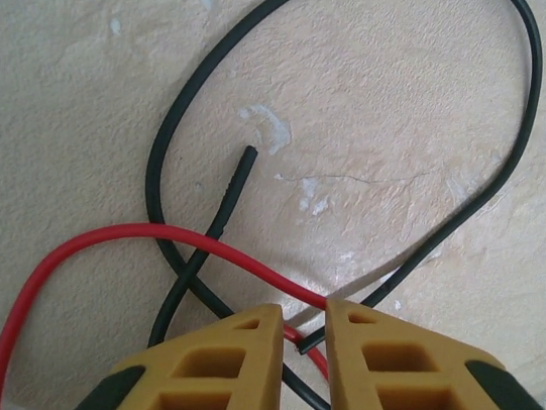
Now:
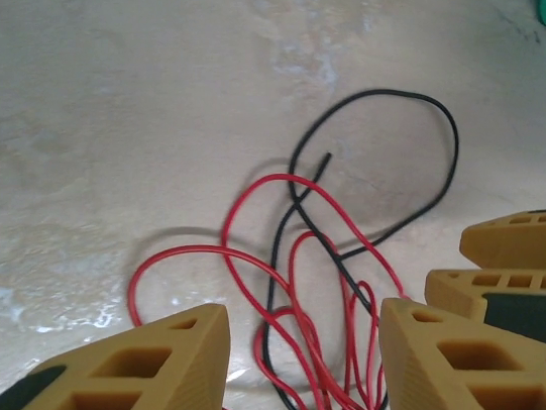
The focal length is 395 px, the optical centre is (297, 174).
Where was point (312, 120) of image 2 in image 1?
[171, 81]
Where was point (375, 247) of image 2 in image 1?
[390, 292]
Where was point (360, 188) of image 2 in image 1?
[330, 193]
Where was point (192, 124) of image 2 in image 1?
out of view
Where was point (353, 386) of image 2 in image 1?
out of view
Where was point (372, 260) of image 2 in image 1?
hidden
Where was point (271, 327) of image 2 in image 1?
out of view
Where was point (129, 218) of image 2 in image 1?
out of view
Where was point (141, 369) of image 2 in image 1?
on the gripper
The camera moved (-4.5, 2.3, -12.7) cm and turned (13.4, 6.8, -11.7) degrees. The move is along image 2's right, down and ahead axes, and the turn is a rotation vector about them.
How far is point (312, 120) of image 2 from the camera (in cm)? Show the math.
In image 1: (171, 81)
Lens distortion: small
With the camera's turn undone = (171, 81) rotated by (-13.4, -6.8, 11.7) degrees = (135, 144)
Disparity in x = 135 − 312 = -177 px
Pixels from centre = 135 − 297 = -162 px
Depth = (focal length × move right − pixels from centre × move ahead) ÷ disparity = (395 × (-4.5) − (-162) × (-12.7)) ÷ (-177) = (-1777.5 − 2057.4) ÷ (-177) = -3834.9 ÷ (-177) = 21.7 cm
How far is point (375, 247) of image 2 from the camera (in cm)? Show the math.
In image 1: (390, 292)
Lens distortion: small
With the camera's turn undone = (390, 292) rotated by (-13.4, -6.8, 11.7) degrees = (311, 412)
Disparity in y = 412 − 247 = 165 px
Pixels from centre = 412 − 174 = 238 px
Depth = (focal length × move down − pixels from centre × move ahead) ÷ disparity = (395 × 2.3 − 238 × (-12.7)) ÷ 165 = (908.5 − (-3022.6)) ÷ 165 = 3931.1 ÷ 165 = 23.8 cm
